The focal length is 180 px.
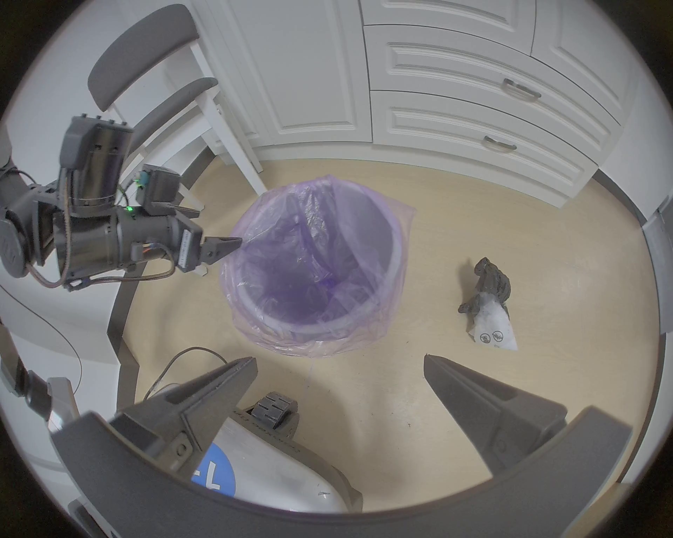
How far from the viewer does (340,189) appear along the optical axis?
0.847ft

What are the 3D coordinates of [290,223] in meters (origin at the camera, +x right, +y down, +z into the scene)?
(-0.076, -0.076, 0.290)

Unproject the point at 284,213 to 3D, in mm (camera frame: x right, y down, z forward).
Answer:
(-83, -90, 282)

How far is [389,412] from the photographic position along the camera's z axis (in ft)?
1.059

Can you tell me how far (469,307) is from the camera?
355 mm

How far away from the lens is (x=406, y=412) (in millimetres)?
316

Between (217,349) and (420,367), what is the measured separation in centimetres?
53.7

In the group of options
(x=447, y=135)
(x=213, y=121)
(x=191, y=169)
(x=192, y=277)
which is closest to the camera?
(x=213, y=121)

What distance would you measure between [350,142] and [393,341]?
642 millimetres

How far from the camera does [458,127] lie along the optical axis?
375mm

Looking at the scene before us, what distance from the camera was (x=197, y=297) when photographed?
1.710 feet

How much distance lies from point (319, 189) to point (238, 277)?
0.579 ft

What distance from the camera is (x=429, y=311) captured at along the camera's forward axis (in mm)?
391

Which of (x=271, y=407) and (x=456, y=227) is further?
(x=456, y=227)

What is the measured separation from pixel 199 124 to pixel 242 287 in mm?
322

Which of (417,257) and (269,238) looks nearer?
(269,238)

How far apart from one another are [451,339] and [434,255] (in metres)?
0.213

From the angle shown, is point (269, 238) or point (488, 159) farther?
point (488, 159)

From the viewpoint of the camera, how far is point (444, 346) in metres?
0.355

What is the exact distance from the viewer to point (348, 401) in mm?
348

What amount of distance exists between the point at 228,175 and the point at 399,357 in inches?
40.74

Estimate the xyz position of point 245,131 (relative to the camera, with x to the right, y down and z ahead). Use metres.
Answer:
(-0.375, -0.568, 0.589)

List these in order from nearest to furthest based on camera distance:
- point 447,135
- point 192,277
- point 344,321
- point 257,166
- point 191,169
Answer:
point 344,321 → point 447,135 → point 192,277 → point 257,166 → point 191,169
